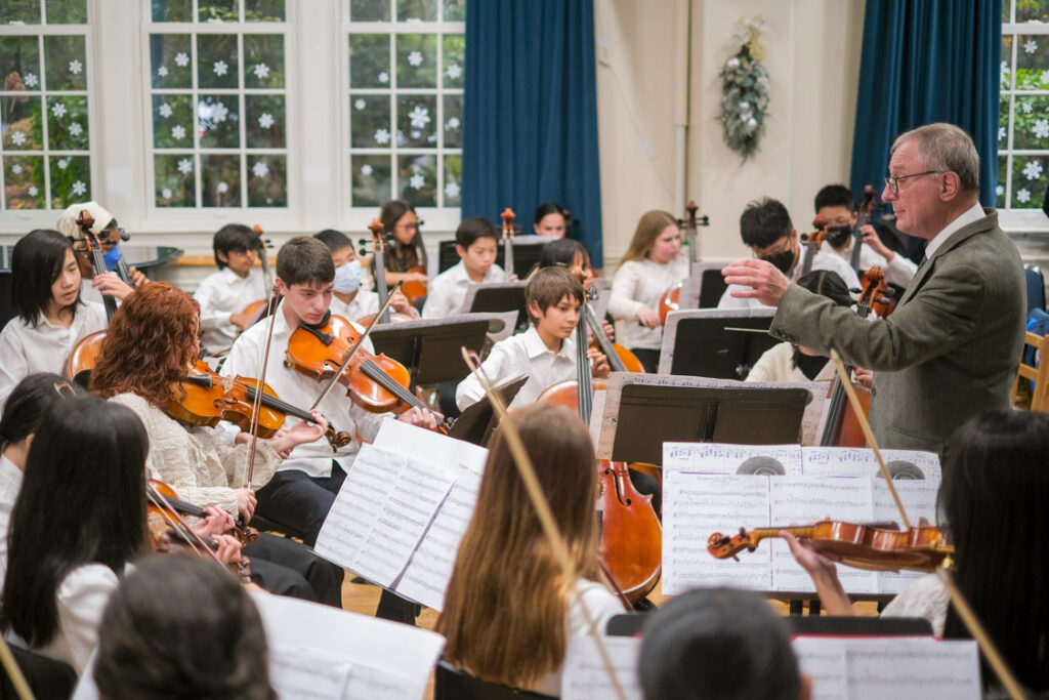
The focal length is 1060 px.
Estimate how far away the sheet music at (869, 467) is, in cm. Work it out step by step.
Endpoints: (801, 460), (941, 467)
Physical size ≈ 27.5 cm
Size in the image = sqrt((941 - 801)^2 + (467 - 460)^2) = 140 px
Distance = focal length * physical size / size in the image = 1060 * 27.5 / 140 = 208.2 cm
